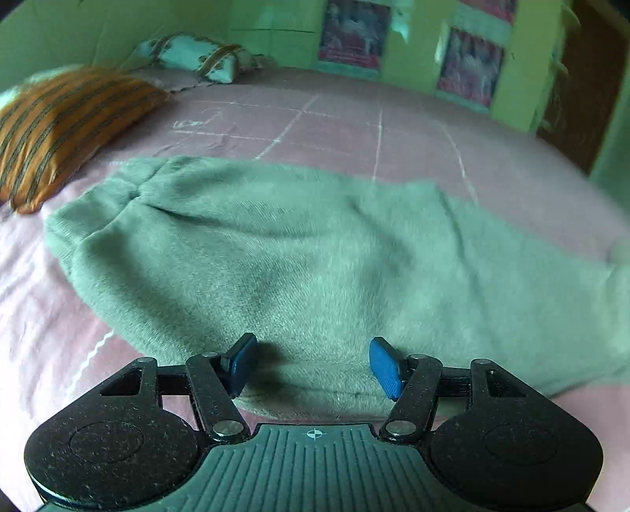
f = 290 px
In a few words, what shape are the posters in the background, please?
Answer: Upright rectangles
The surface at (265, 376) and the spot at (315, 256): how much farther off is the second one in inches?
Answer: 2.8 inches
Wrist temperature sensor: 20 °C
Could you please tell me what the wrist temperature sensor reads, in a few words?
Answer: 20 °C
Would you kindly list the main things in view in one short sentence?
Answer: A green cloth lies on a bed with a pink sheet and two pillows, with posters on the cupboards behind and a black gripper in front.
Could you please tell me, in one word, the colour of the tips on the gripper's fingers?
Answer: Blue
